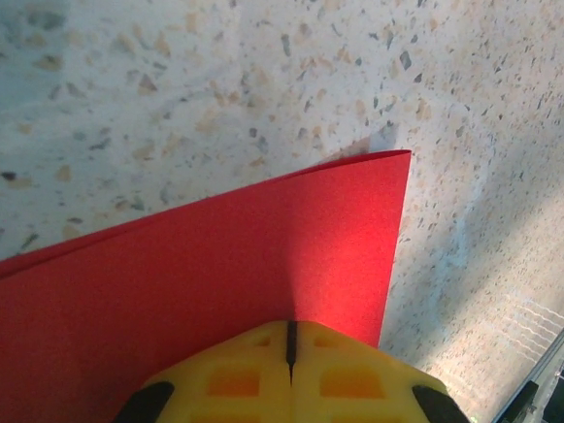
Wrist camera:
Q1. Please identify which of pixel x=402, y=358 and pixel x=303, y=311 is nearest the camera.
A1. pixel x=303, y=311

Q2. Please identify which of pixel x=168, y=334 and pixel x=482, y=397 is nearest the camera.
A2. pixel x=168, y=334

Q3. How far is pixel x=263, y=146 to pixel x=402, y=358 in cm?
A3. 12.2

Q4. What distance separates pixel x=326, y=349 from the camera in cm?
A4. 7.4

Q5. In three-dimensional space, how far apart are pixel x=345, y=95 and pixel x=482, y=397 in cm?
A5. 31.3

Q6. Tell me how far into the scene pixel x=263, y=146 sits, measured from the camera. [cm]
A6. 6.9

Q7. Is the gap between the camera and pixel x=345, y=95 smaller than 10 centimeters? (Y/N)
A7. Y

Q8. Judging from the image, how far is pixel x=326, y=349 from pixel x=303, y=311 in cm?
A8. 2.0

